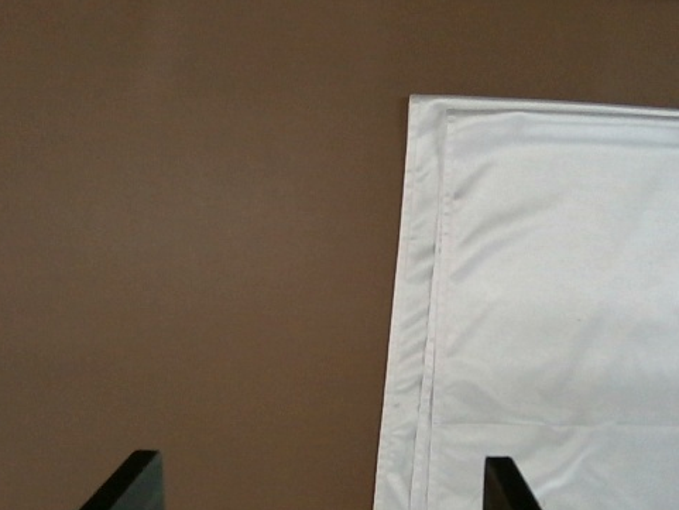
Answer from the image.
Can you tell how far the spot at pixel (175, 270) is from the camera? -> Around 64.2 centimeters.
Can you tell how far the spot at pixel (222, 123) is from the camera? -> Around 64.2 centimeters.
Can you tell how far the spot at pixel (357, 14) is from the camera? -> Around 63.4 centimeters.
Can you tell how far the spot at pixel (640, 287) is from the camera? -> Around 60.3 centimeters.
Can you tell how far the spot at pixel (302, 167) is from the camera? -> Around 63.4 centimeters.
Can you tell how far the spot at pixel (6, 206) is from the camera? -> Around 65.7 centimeters.
